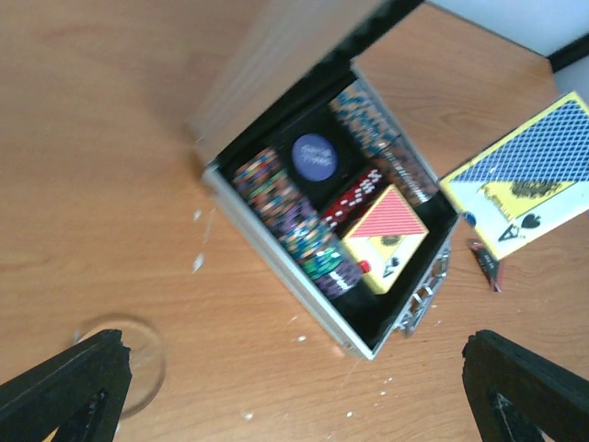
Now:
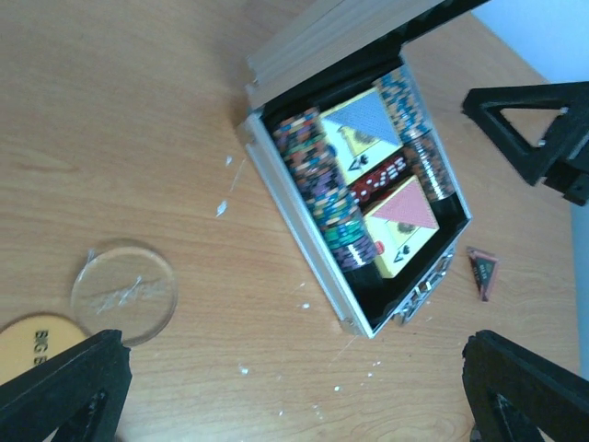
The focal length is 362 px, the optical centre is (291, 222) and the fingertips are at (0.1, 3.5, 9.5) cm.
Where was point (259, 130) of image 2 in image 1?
[218, 180]
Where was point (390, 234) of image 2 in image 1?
[375, 250]
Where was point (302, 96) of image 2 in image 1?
[253, 139]
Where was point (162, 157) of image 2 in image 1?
[130, 228]
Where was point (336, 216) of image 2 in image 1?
[310, 248]
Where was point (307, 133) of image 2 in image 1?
[265, 173]
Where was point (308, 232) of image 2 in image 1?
[287, 267]
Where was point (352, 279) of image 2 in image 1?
[342, 303]
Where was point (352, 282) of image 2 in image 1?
[344, 305]
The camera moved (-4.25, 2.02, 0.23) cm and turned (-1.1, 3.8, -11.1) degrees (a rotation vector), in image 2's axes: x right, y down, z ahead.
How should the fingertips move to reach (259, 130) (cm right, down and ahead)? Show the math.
In image 1: (218, 180)
Lens distortion: small
Corrected for the turn = (218, 180) rotated by (1.1, -3.8, 11.1) degrees = (203, 156)
Shift in x = 203 - 259 = -56 px
Pixels from centre = 203 - 291 = -88 px
Depth = (focal length * move right - pixels from centre * move ahead) / shift = (362 * (-4.25) - (-88) * 0.23) / (-56) = (-1538.5 - (-20.24)) / (-56) = -1518.26 / (-56) = 27.1 cm
Right of the camera = (x - centre x) * depth / focal length = (259 - 291) * 27.1 / 362 = -2.4 cm
Down from the camera = (y - centre y) * depth / focal length = (130 - 222) * 27.1 / 362 = -6.9 cm
Offset = (right, down, depth) - fingertips = (-2.4, -6.9, 27.1) - (0.1, 3.5, 9.5) = (-2.5, -10.4, 17.6) cm
Between the fingers? no
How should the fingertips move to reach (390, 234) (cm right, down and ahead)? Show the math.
In image 1: (375, 250)
Lens distortion: small
Corrected for the turn = (375, 250) rotated by (1.1, -3.8, 11.1) degrees = (344, 256)
Shift in x = 344 - 390 = -46 px
Pixels from centre = 344 - 291 = 53 px
Depth = (focal length * move right - pixels from centre * move ahead) / shift = (362 * (-4.25) - 53 * 0.23) / (-46) = (-1538.5 - 12.19) / (-46) = -1550.69 / (-46) = 33.7 cm
Right of the camera = (x - centre x) * depth / focal length = (390 - 291) * 33.7 / 362 = 9.2 cm
Down from the camera = (y - centre y) * depth / focal length = (234 - 222) * 33.7 / 362 = 1.1 cm
Offset = (right, down, depth) - fingertips = (9.2, 1.1, 33.7) - (0.1, 3.5, 9.5) = (9.1, -2.4, 24.2) cm
Between the fingers? no
